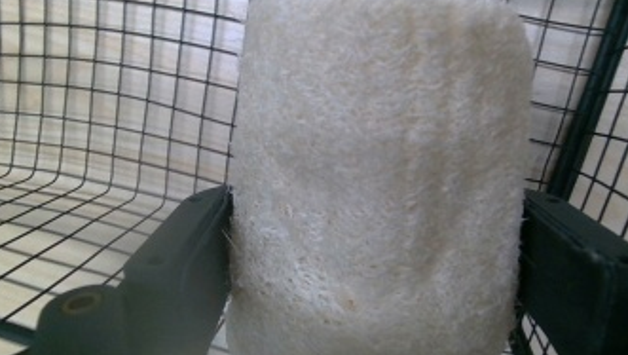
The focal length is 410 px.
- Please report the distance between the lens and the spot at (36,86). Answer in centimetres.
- 18.9 cm.
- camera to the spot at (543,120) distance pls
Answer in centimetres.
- 13.9 cm.
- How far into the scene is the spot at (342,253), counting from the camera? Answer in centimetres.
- 7.1 cm.
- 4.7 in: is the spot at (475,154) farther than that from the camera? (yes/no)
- No.
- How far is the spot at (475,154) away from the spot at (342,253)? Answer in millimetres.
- 29 mm.
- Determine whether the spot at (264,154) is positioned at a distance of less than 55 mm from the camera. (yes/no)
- No.
